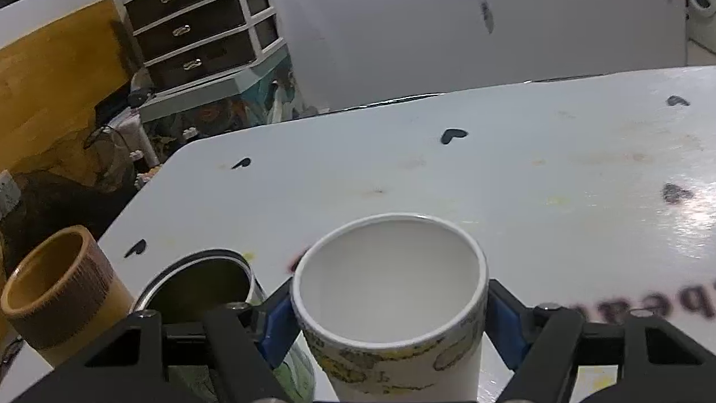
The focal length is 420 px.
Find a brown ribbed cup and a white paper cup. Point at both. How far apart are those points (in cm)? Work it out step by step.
Brown ribbed cup: at (63, 301), depth ≈ 14.9 cm
White paper cup: at (394, 313), depth ≈ 13.3 cm
Offset across the image ≈ 15.7 cm
Depth offset = 14.9 - 13.3 = 1.6 cm
Straight-line distance = sqrt(offset across the image^2 + depth offset^2) = sqrt(15.7^2 + 1.6^2) = 15.8 cm
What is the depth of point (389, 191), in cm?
36.8
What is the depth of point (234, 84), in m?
0.86
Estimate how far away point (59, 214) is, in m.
0.67
